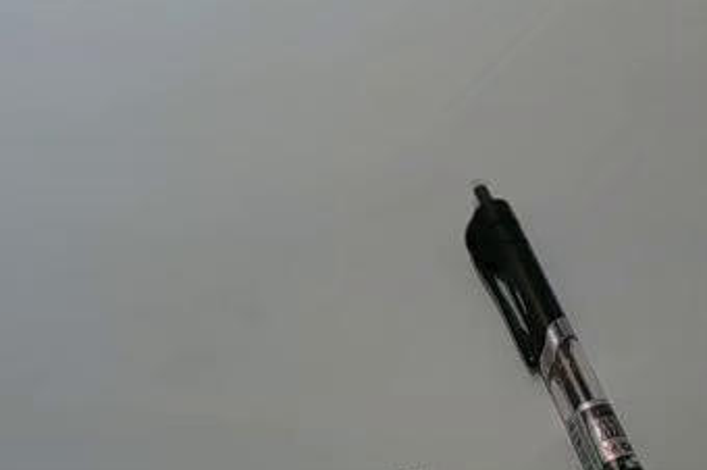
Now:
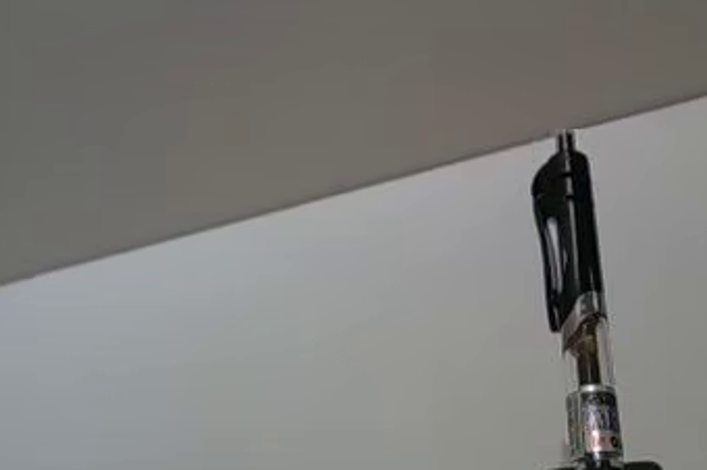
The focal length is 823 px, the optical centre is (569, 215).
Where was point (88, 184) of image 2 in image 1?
out of view
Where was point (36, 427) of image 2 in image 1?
out of view
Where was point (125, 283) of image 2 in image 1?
out of view
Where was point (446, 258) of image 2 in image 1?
out of view
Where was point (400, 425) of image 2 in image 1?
[285, 100]
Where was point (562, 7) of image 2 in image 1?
out of view
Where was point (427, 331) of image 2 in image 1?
out of view
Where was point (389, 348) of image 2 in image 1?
[271, 13]
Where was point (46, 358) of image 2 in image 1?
out of view
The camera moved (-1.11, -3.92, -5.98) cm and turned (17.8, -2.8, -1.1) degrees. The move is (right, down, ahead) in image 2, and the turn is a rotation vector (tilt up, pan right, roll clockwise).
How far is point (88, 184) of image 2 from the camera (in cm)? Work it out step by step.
Same point in image 1: out of view, so can't triangulate
Estimated depth ≈ 41.4 cm
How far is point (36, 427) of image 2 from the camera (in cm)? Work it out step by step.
Same point in image 1: out of view, so can't triangulate
Estimated depth ≈ 34.3 cm
